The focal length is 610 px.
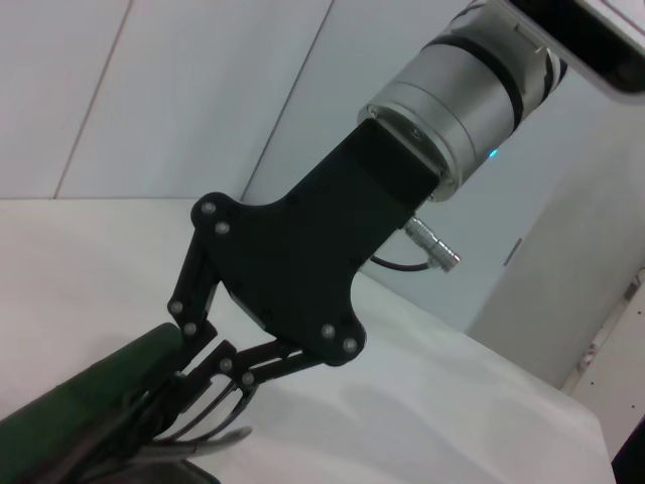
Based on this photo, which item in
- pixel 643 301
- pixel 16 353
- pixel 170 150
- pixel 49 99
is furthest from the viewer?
pixel 643 301

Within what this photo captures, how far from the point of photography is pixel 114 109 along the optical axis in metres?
0.579

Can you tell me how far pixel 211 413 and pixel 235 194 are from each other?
0.553 m

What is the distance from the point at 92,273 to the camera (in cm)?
47.9

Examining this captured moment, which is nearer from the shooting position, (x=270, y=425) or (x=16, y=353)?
(x=16, y=353)

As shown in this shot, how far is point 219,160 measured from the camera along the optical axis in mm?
813

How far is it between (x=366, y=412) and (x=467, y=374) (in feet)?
0.784

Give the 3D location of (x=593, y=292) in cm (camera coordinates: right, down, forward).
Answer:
(73.7, 12.7, 164.7)

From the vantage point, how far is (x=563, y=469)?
574mm

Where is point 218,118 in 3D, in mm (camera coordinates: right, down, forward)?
(-120, -155, 754)

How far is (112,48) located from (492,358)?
1.872ft

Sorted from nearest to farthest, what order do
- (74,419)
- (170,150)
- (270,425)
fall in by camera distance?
(74,419)
(270,425)
(170,150)

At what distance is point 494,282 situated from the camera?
82.4 centimetres

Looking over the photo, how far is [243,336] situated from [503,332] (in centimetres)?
126.1

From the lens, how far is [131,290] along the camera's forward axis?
19.09 inches

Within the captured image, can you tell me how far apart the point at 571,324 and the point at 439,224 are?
3.312ft

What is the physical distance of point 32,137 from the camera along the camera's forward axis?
1.675 ft

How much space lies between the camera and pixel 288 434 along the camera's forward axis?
1.342 ft

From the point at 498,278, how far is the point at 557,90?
25.0 cm

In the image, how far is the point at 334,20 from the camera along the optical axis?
0.863 metres

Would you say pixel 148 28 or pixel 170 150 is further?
pixel 170 150

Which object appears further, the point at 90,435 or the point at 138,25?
the point at 138,25

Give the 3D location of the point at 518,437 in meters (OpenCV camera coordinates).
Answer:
(0.194, 0.185, 0.594)
